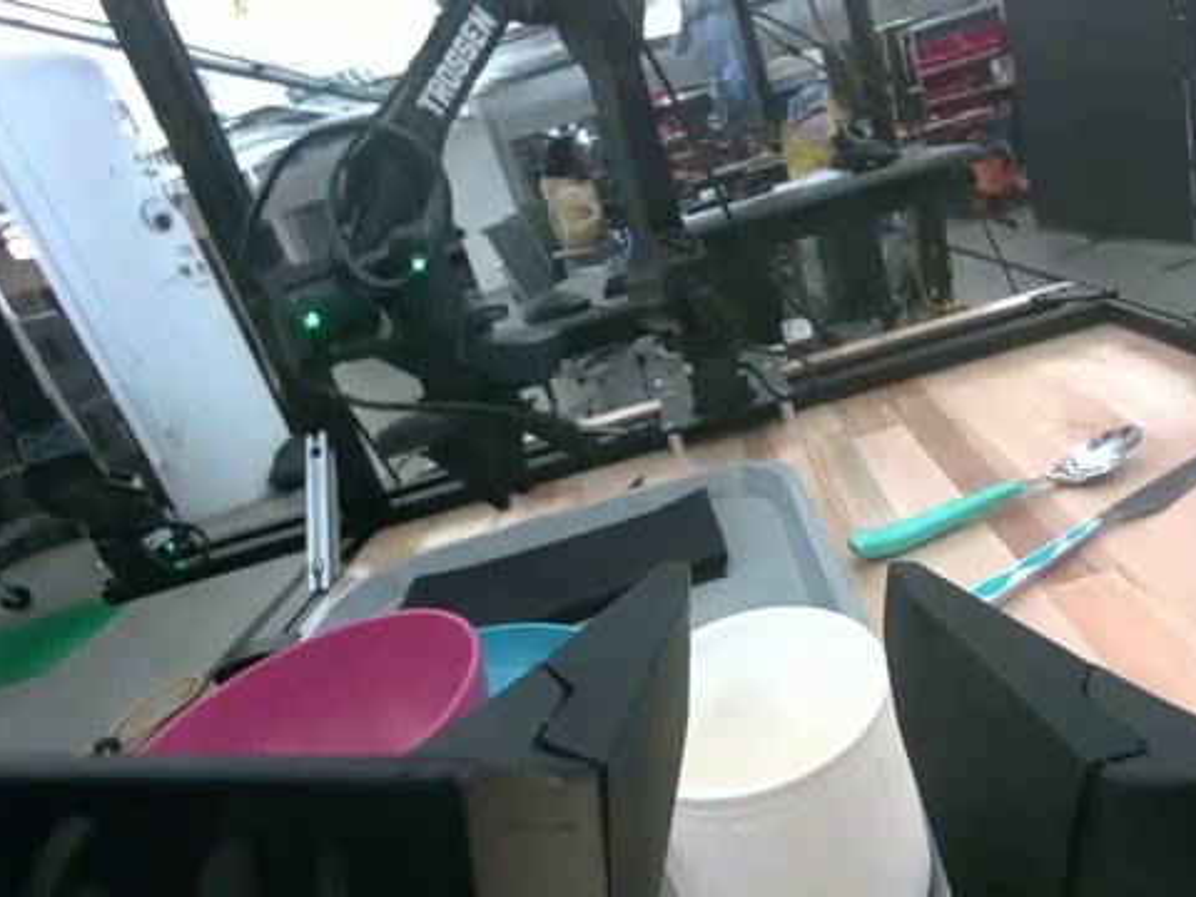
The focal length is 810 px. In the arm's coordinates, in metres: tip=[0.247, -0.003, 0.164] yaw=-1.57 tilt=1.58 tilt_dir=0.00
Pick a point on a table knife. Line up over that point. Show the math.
Table knife: pixel (1159, 494)
Where the gripper would land: below the image
Error right in the image ~ 0.212 m
Error up in the image ~ 0.327 m
Image right, in the arm's axes = (cos(yaw), sin(yaw)) = (cos(-1.57), sin(-1.57)) = (0.001, -1.000)
Image up, in the arm's axes = (-sin(yaw), cos(yaw)) = (1.000, 0.001)
Move = error right * image right + error up * image up = 0.212 * (0.001, -1.000) + 0.327 * (1.000, 0.001) = (0.327, -0.212) m
New position = tip + move = (0.247, -0.003) + (0.327, -0.212) = (0.574, -0.215) m
Distance to move = sqrt(0.327**2 + (-0.212)**2) = 0.390 m
Lined up already (within 0.02 m)? 0.390 >= 0.02, so no
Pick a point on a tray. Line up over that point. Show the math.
Tray: pixel (783, 559)
Where the gripper would land: below the image
Error right in the image ~ -0.006 m
Error up in the image ~ 0.360 m
Image right, in the arm's axes = (cos(yaw), sin(yaw)) = (cos(-1.57), sin(-1.57)) = (0.001, -1.000)
Image up, in the arm's axes = (-sin(yaw), cos(yaw)) = (1.000, 0.001)
Move = error right * image right + error up * image up = -0.006 * (0.001, -1.000) + 0.360 * (1.000, 0.001) = (0.360, 0.006) m
New position = tip + move = (0.247, -0.003) + (0.360, 0.006) = (0.607, 0.003) m
Distance to move = sqrt(0.360**2 + 0.006**2) = 0.360 m
Lined up already (within 0.02 m)? 0.360 >= 0.02, so no
